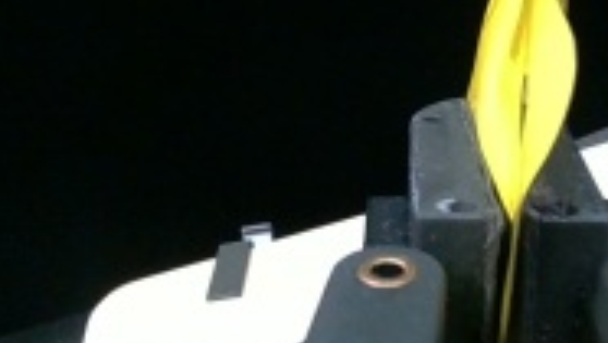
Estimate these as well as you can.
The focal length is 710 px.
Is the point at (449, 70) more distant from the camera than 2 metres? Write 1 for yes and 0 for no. 0
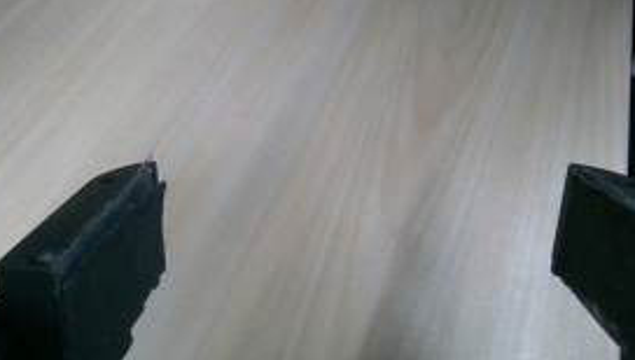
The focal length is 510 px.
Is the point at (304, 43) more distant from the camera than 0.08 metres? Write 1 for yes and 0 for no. 1
